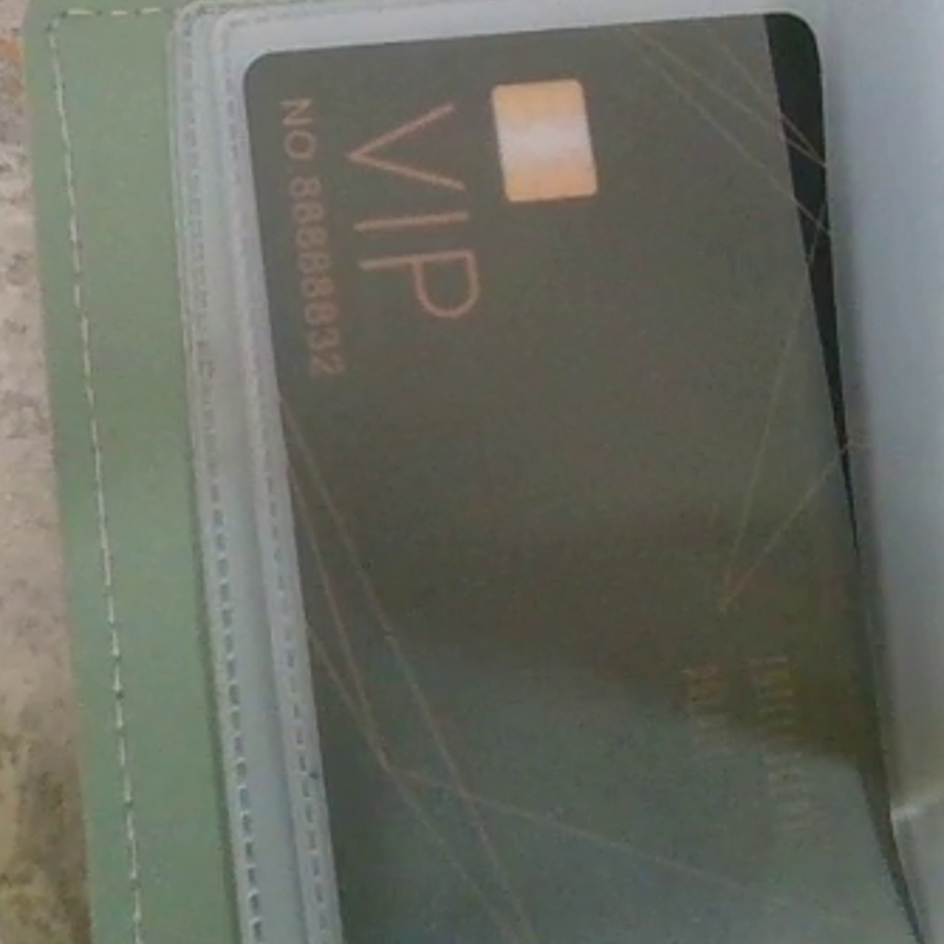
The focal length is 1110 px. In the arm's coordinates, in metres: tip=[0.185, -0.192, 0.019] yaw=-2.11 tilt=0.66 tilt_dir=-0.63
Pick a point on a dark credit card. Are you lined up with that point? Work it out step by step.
Dark credit card: at (549, 244)
Going straight down, the gripper lands at: (436, 763)
Error right in the picture ~ 0.010 m
Error up in the picture ~ 0.044 m
Picture right, in the arm's axes = (cos(yaw), sin(yaw)) = (cos(-2.11), sin(-2.11)) = (-0.513, -0.858)
Picture up, in the arm's axes = (-sin(yaw), cos(yaw)) = (0.858, -0.513)
Move = error right * picture right + error up * picture up = 0.010 * (-0.513, -0.858) + 0.044 * (0.858, -0.513) = (0.033, -0.031) m
New position = tip + move = (0.185, -0.192) + (0.033, -0.031) = (0.218, -0.223) m
Distance to move = sqrt(0.033**2 + (-0.031)**2) = 0.045 m
Lined up (within 0.02 m)? 0.045 >= 0.02, so no
